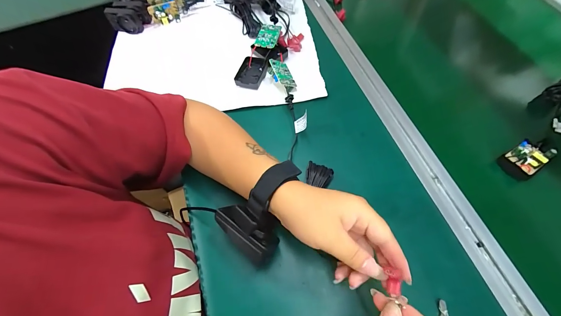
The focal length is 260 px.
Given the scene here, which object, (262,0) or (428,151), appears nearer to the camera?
(428,151)

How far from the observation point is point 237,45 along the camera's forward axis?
556 mm

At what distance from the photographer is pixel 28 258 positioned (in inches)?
6.55

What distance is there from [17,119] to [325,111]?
33.6 cm

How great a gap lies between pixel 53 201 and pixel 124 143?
7.5cm

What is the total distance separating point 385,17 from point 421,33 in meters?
0.14

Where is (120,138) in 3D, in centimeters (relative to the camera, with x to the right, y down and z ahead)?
(-14.8, -1.8, 24.4)

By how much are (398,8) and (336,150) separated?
2.516 ft

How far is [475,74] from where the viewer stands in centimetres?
92.2

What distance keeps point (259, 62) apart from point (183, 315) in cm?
36.9

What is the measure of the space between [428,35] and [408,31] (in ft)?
0.22

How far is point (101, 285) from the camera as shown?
20.3cm

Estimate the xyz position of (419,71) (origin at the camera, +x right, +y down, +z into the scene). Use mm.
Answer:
(533, -332, 1011)

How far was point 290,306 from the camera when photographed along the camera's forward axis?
0.29 m

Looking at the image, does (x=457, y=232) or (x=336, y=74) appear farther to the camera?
(x=336, y=74)

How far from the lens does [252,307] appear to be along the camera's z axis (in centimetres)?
29.0

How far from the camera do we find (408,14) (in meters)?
0.89

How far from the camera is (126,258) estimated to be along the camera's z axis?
8.67 inches

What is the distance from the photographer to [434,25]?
0.88 metres

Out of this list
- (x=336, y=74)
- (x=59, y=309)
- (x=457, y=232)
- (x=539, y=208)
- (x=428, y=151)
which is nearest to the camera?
(x=59, y=309)

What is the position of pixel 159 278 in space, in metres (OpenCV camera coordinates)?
(-0.113, 0.112, 0.246)

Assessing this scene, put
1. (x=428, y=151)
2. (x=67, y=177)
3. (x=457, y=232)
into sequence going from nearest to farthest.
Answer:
(x=67, y=177)
(x=457, y=232)
(x=428, y=151)

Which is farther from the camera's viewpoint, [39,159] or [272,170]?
[272,170]
